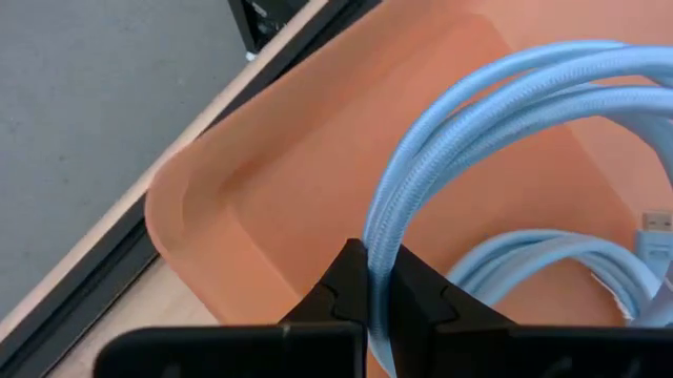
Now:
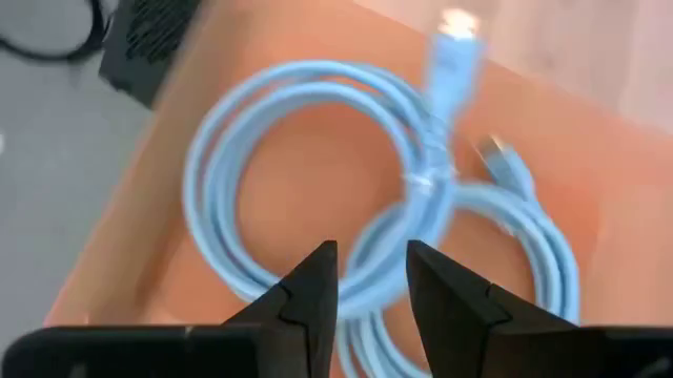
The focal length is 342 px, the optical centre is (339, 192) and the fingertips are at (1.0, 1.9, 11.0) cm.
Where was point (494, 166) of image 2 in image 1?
[651, 241]
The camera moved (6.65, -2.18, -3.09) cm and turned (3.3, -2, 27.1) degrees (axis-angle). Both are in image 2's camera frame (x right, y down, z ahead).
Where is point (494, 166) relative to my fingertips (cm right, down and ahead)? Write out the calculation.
Match in image 1: (651, 241)
Lens distortion: small
Without the rotation = (651, 241) rotated by (-3.3, 2, -27.1) degrees = (665, 107)
Shift in x = 665 - 494 = 171 px
Pixels from centre = 665 - 339 = 326 px
Depth = (focal length × move right - pixels from centre × move ahead) / shift = (342 × 6.65 - 326 × (-3.09)) / 171 = (2274.3 - (-1007.34)) / 171 = 3281.64 / 171 = 19.2 cm
Right of the camera = (x - centre x) × depth / focal length = (494 - 339) × 19.2 / 342 = 8.7 cm
Down from the camera = (y - centre y) × depth / focal length = (166 - 192) × 19.2 / 342 = -1.5 cm
Offset = (right, down, depth) - fingertips = (8.7, -1.5, 19.2) - (1.0, 1.9, 11.0) = (7.7, -3.4, 8.2) cm
Is that point where the fingertips would close? no
